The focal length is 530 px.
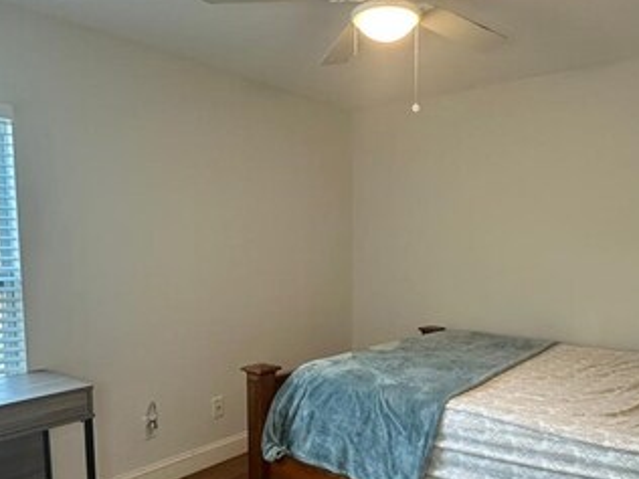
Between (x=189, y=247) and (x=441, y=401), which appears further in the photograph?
(x=189, y=247)

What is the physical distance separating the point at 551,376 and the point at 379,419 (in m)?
0.87

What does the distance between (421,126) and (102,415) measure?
109 inches

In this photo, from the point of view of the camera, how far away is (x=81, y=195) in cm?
278

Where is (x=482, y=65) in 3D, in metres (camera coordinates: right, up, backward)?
(0.97, 0.99, -3.14)

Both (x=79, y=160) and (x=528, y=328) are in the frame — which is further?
(x=528, y=328)

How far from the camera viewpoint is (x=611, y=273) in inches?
117

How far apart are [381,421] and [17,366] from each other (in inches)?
66.5

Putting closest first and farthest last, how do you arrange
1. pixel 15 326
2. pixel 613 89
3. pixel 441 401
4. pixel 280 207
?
1. pixel 441 401
2. pixel 15 326
3. pixel 613 89
4. pixel 280 207

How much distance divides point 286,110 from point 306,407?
7.10 ft

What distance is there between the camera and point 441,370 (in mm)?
2382

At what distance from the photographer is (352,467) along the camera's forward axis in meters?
2.08

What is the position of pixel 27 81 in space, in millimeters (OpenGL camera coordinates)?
(-1298, 688, -2646)

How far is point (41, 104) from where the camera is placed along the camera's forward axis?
8.81 feet

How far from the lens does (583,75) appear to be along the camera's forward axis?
10.2 ft

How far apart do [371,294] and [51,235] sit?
2.30 meters

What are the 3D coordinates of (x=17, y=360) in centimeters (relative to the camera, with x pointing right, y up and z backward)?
(-136, -57, -253)

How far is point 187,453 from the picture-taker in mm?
3133

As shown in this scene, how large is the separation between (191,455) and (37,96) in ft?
6.77

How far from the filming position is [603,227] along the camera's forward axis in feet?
9.90

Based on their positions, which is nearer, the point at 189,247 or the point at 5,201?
the point at 5,201

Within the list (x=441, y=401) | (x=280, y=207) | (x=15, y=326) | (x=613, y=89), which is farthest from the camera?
(x=280, y=207)

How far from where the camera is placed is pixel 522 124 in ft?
11.1
